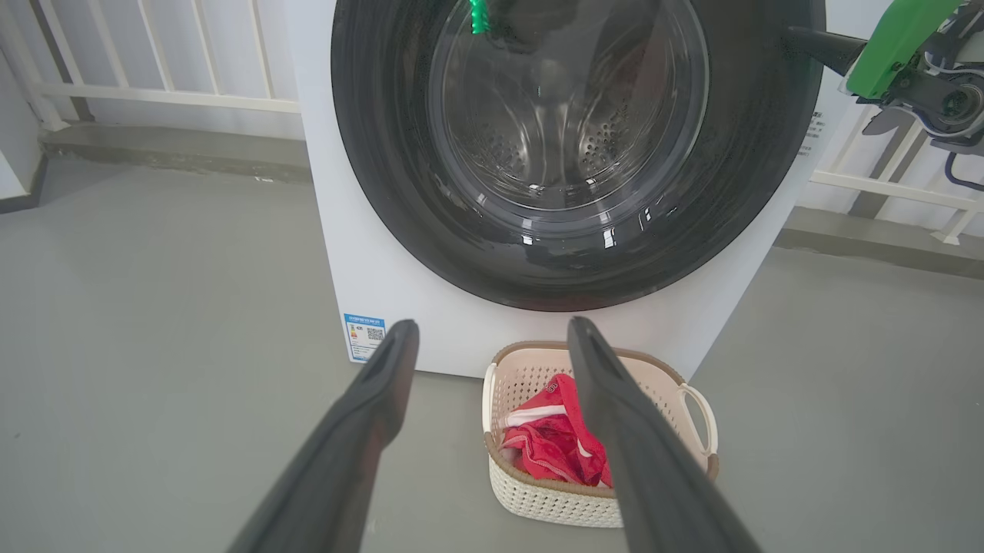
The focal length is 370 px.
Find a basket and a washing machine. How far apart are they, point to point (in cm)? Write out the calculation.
Basket: at (544, 500), depth ≈ 45.1 cm
Washing machine: at (565, 156), depth ≈ 47.3 cm
Difference across the image ≈ 42.7 cm
Depth difference = 47.3 - 45.1 = 2.2 cm
Total distance = sqrt(difference across the image^2 + depth difference^2) = sqrt(42.7^2 + 2.2^2) = 42.8 cm
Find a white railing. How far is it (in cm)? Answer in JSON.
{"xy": [104, 91], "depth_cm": 126.9}
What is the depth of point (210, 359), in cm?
68.6
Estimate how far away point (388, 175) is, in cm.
43.2
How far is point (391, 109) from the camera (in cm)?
39.9
